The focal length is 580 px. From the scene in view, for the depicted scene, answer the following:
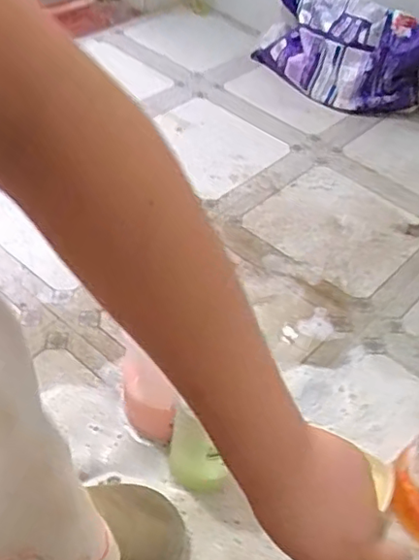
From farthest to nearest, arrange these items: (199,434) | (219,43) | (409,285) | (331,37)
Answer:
(219,43)
(331,37)
(409,285)
(199,434)

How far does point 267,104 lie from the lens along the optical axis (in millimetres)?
1219

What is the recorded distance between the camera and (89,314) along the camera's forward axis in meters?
0.772

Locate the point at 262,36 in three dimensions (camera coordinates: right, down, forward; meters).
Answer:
(0.115, -0.524, 1.315)

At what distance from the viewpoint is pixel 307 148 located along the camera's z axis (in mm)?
1093

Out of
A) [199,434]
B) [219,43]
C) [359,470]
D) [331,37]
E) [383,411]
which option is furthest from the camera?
[219,43]

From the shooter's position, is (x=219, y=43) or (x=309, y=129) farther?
(x=219, y=43)

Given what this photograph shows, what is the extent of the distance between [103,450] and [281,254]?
1.360 ft

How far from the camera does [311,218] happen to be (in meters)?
0.959

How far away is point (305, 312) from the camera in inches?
31.91

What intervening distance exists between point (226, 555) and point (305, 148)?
0.752m

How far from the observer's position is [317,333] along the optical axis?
31.20 inches

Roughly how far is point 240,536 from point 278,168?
640mm

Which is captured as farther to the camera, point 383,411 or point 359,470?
point 383,411

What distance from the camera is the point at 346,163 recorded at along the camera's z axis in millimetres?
1061

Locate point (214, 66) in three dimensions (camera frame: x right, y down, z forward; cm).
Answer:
(1.2, -47.9, 136.7)

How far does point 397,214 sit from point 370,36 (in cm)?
40.7

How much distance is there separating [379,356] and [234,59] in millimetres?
826

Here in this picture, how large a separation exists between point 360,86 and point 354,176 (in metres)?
0.245

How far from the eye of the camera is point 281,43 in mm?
1214

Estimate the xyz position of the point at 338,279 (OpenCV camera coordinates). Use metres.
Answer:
(0.191, 0.000, 0.870)

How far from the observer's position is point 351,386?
725mm

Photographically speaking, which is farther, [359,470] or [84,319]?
[84,319]
